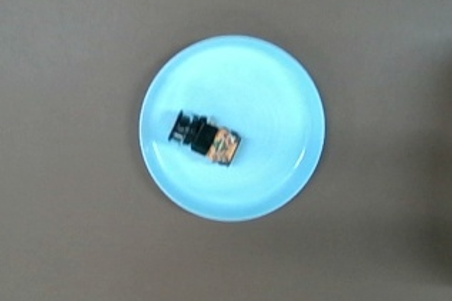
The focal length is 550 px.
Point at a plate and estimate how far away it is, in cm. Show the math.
Location: (268, 109)
Edges: (139, 129), (324, 129)
Apparent size = 324 − 139 = 185 px
Real size ≈ 18.6 cm
Depth = focal length × real size ÷ apparent size = 550 × 18.6 ÷ 185 = 55.3 cm
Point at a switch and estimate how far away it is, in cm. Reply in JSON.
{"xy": [206, 137], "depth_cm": 54.3}
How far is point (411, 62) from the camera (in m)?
0.560
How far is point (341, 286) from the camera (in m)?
0.592
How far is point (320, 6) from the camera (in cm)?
55.5
